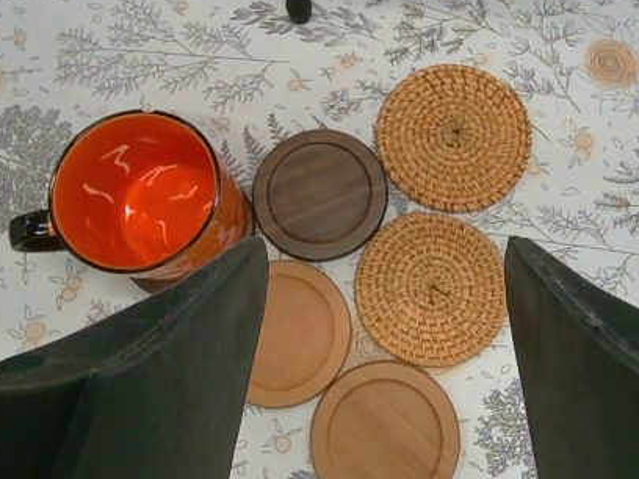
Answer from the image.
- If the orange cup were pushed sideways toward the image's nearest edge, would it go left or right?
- left
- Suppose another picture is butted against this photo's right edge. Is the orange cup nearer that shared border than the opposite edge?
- no
